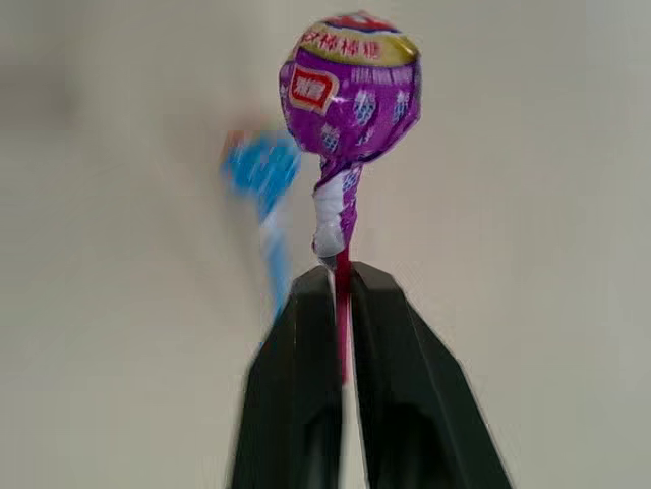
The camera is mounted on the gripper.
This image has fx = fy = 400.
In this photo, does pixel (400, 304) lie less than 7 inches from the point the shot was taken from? yes
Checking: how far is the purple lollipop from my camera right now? 3.3 inches
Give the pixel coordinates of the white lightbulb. The camera can't see the white lightbulb from here.
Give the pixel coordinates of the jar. No jar in view, so I can't say.
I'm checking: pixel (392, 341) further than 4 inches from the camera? no
